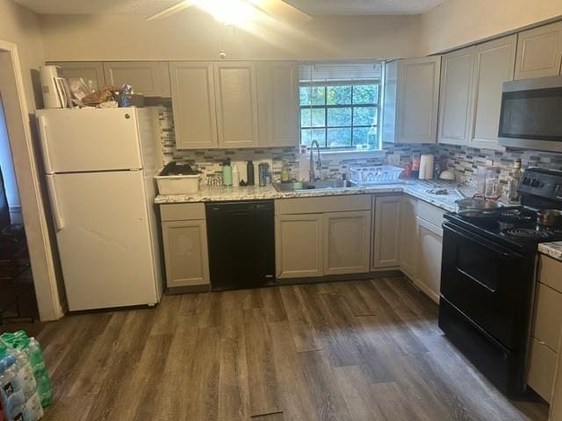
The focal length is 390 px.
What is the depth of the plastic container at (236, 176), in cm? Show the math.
Opposite edges: (235, 164), (236, 186)
True size ≈ 22.1 cm
Size in pixels = √((236 - 235)² + (186 - 164)²) = 22 px
Depth = focal length × true size / size in pixels = 390 × 22.1 / 22 = 391.8 cm
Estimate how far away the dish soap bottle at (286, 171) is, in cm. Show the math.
Opposite edges: (285, 161), (285, 182)
True size ≈ 20.8 cm
Size in pixels = 182 - 161 = 21 px
Depth = focal length × true size / size in pixels = 390 × 20.8 / 21 = 386.3 cm
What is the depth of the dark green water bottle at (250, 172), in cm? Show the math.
Opposite edges: (250, 160), (250, 185)
True size ≈ 25.3 cm
Size in pixels = 185 - 160 = 25 px
Depth = focal length × true size / size in pixels = 390 × 25.3 / 25 = 394.7 cm
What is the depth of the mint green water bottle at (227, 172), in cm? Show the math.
Opposite edges: (226, 158), (227, 186)
True size ≈ 27.5 cm
Size in pixels = √((227 - 226)² + (186 - 158)²) = 28 px
Depth = focal length × true size / size in pixels = 390 × 27.5 / 28 = 383.0 cm
